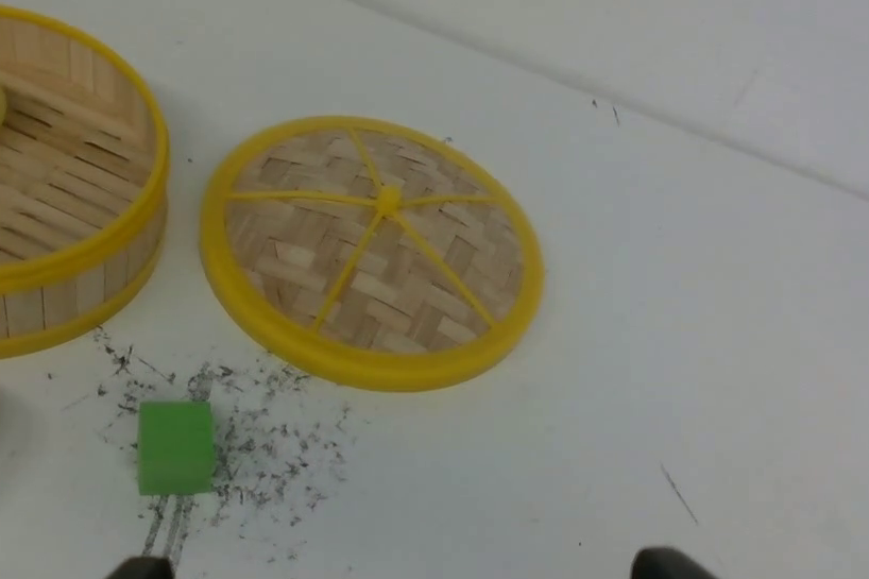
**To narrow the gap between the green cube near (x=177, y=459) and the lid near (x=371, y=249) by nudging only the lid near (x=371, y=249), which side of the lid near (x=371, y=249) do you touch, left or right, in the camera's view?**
right

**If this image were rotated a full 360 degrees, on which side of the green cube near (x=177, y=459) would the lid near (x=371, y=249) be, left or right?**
right

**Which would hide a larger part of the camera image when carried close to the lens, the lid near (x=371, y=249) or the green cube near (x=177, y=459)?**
the lid

